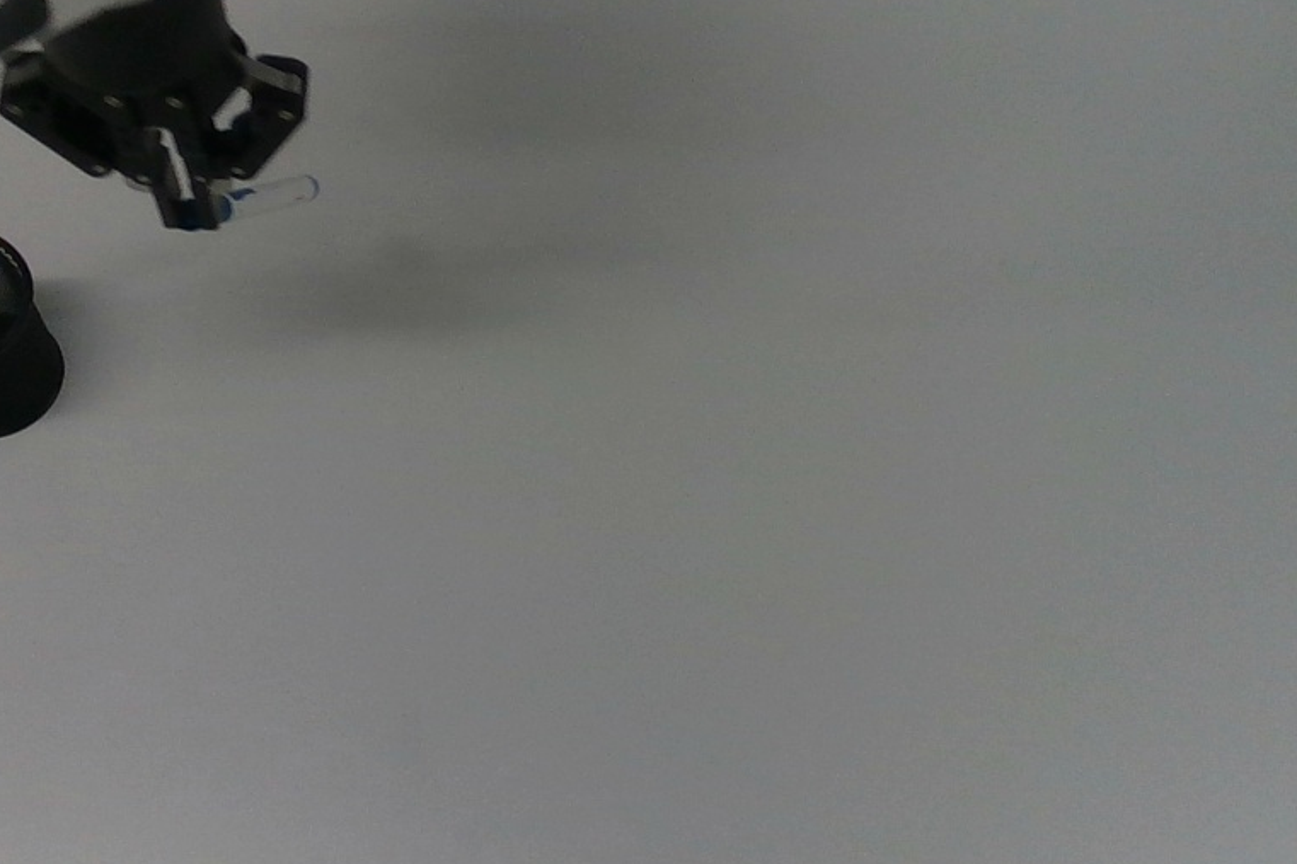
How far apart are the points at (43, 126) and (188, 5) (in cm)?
11.5
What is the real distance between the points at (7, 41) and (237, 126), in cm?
16.2
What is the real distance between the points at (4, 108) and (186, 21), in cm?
11.3
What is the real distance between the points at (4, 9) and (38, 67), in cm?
12.3
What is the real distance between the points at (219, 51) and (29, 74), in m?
0.087
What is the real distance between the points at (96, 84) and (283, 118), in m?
0.084
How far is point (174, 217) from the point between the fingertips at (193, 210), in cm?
1.2
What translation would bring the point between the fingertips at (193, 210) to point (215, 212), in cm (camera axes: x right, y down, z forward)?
1.3, 0.2, -1.2
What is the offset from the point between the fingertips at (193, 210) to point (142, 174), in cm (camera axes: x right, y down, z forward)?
-1.4, -1.1, -4.4
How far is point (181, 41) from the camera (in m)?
0.576
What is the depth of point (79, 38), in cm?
56.3
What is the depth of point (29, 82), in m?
0.634
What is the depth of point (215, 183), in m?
0.687
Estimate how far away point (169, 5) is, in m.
0.559
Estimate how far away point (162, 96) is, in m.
0.619
